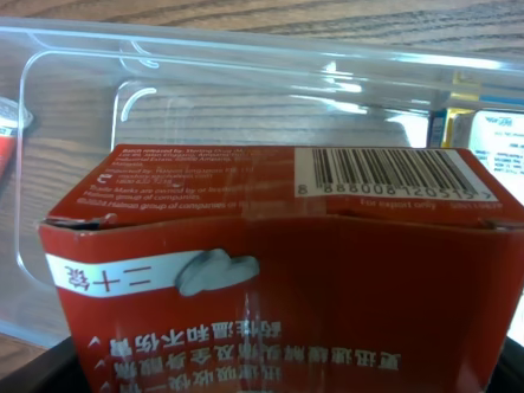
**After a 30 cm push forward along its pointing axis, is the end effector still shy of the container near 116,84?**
Nope.

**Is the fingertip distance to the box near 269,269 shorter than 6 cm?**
Yep.

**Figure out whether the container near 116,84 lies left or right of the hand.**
left

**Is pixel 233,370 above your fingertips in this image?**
Nope.

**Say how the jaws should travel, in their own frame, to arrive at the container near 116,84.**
11.4 cm to the left, then 2.2 cm up, then 18.5 cm forward.

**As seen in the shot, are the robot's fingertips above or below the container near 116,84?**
Below.

